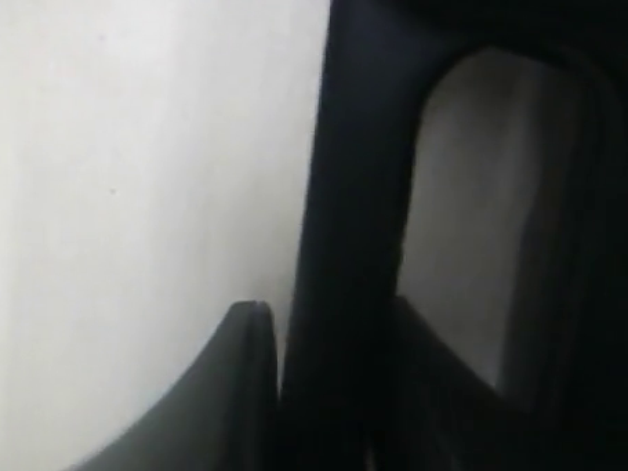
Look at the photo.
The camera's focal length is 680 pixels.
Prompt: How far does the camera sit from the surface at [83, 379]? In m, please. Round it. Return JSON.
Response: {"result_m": 0.15}

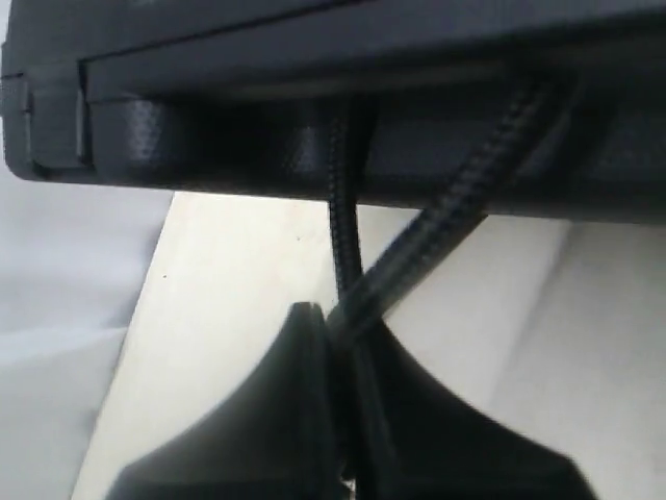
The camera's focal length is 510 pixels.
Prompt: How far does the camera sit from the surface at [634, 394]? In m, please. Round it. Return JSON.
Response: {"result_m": 0.23}

